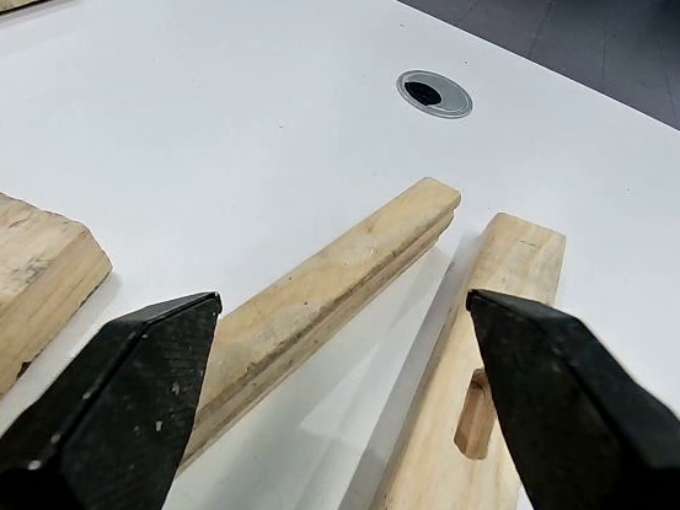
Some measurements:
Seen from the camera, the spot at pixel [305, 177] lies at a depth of 201 millimeters.
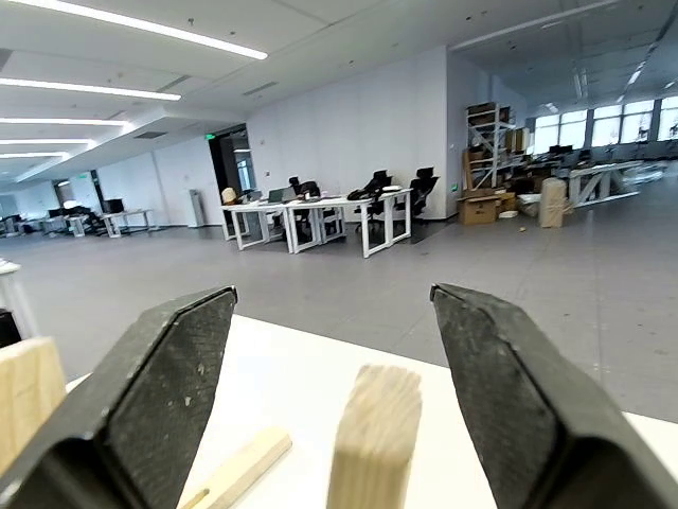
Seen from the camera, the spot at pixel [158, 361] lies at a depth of 62 millimeters.
